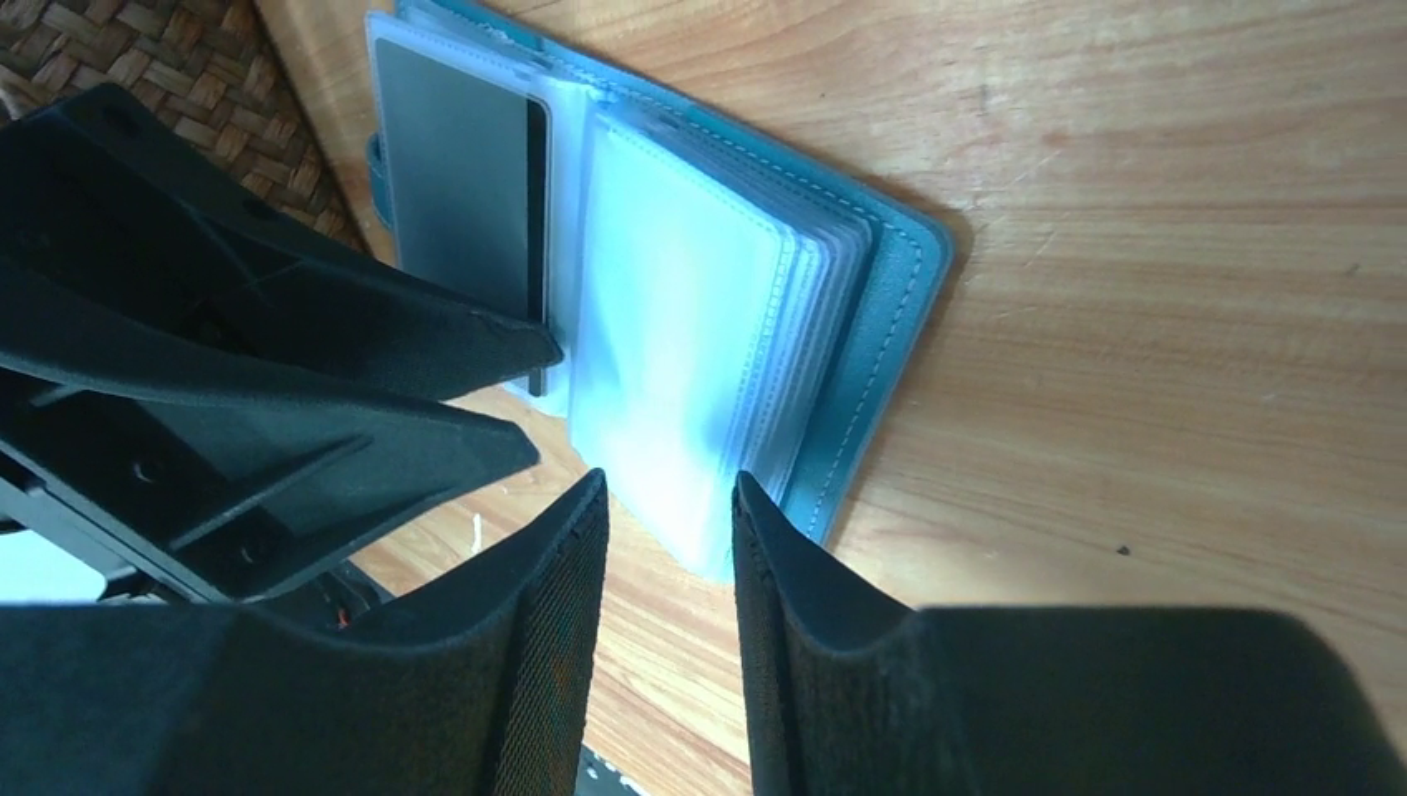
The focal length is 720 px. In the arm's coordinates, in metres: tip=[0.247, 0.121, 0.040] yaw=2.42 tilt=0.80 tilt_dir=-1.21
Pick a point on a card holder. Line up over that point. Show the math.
Card holder: at (745, 274)
Spot straight below the gripper: (705, 463)
Gap right in the image ≈ 0.012 m
Gap up in the image ≈ 0.048 m
Image right, in the arm's axes = (cos(yaw), sin(yaw)) = (cos(2.42), sin(2.42)) = (-0.751, 0.661)
Image up, in the arm's axes = (-sin(yaw), cos(yaw)) = (-0.661, -0.751)
Move = gap right * image right + gap up * image up = 0.012 * (-0.751, 0.661) + 0.048 * (-0.661, -0.751) = (-0.041, -0.028) m
Goal = tip + move = (0.247, 0.121) + (-0.041, -0.028) = (0.206, 0.093) m
Distance to move = sqrt((-0.041)^2 + (-0.028)^2) = 0.050 m
Already lined up (within 0.02 m)? 0.050 >= 0.02, so no
